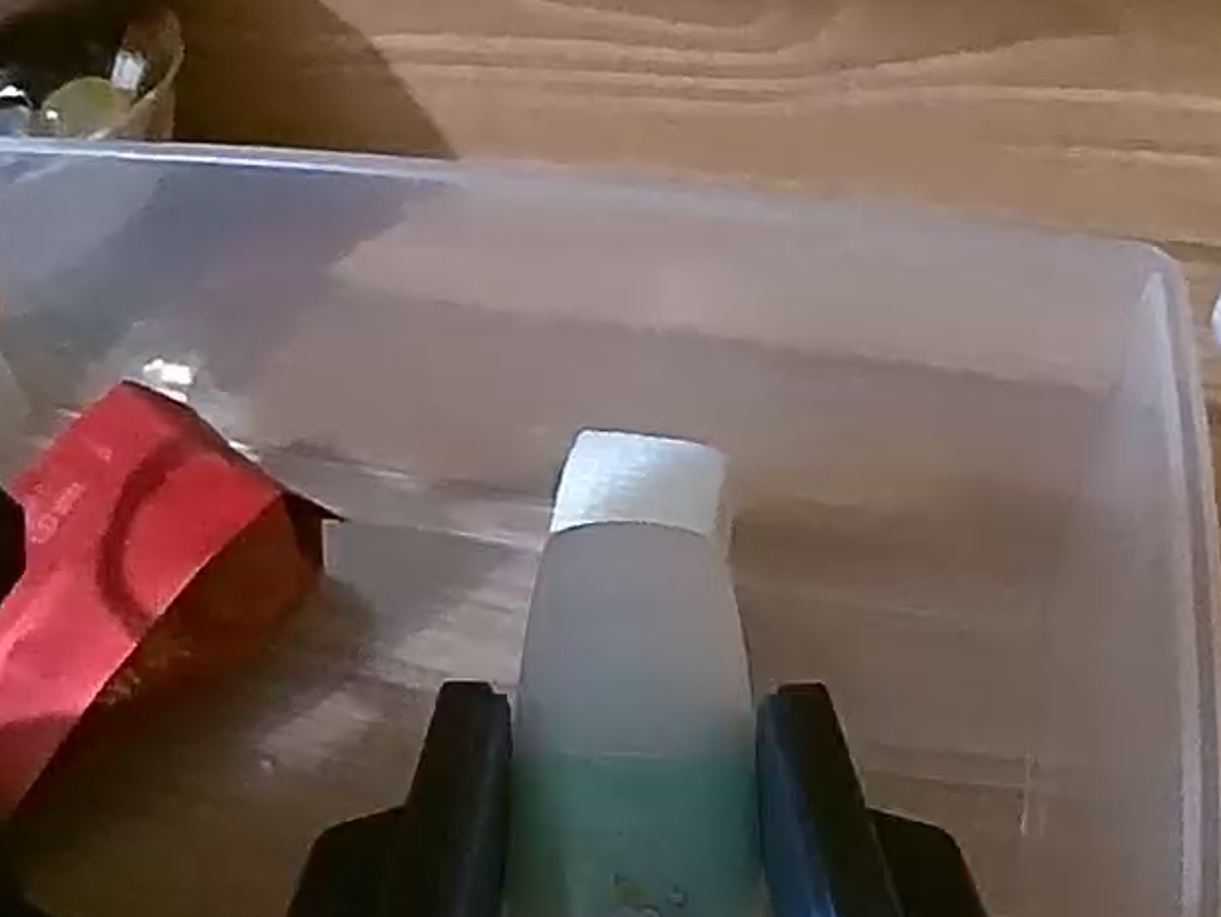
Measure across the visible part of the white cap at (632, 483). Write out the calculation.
Real span ~ 2.6 cm
Edges: (559, 480), (726, 488)
Span in pixels = sqrt((726 - 559)**2 + (488 - 480)**2) = 167 px
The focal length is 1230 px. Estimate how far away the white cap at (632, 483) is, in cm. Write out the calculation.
Depth = focal length * real span / span in pixels = 1230 * 2.6 / 167 = 19.1 cm
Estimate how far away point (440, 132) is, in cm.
32.9
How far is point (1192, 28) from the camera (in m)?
0.260
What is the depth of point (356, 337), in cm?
22.6
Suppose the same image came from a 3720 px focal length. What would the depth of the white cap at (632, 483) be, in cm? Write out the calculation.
Depth = focal length * real span / span in pixels = 3720 * 2.6 / 167 = 57.9 cm
